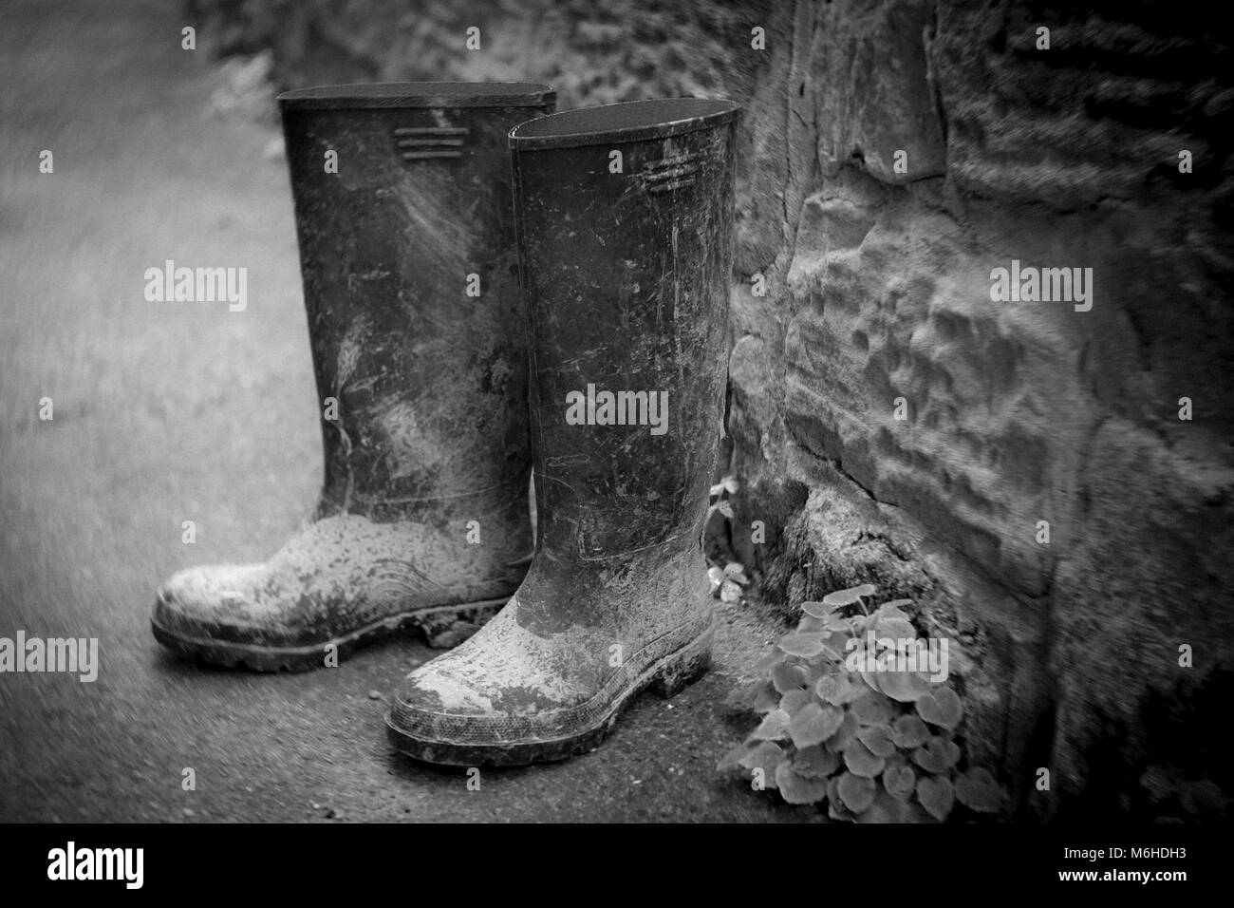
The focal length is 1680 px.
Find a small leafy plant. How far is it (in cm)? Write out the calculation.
Location: (856, 723)
Endpoints: (770, 652), (995, 812)
Span in the image = sqrt((995 - 770)^2 + (812 - 652)^2) = 276 px
Real span ≈ 14.9 cm
Distance from the camera = focal length * real span / span in the image = 1680 * 14.9 / 276 = 90.7 cm
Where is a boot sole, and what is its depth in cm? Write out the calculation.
Location: (319, 652)
Endpoints: (156, 639), (509, 599)
Span in the image = sqrt((509 - 156)^2 + (639 - 599)^2) = 355 px
Real span ≈ 21.7 cm
Distance from the camera = focal length * real span / span in the image = 1680 * 21.7 / 355 = 102.7 cm
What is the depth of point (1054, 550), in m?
0.857
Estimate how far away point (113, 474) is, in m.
1.302
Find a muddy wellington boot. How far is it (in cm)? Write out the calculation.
Location: (605, 435)
Endpoints: (546, 756), (664, 104)
Span in the image = sqrt((664 - 546)^2 + (756 - 104)^2) = 663 px
Real span ≈ 37.4 cm
Distance from the camera = focal length * real span / span in the image = 1680 * 37.4 / 663 = 94.8 cm
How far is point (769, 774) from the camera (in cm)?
91.6
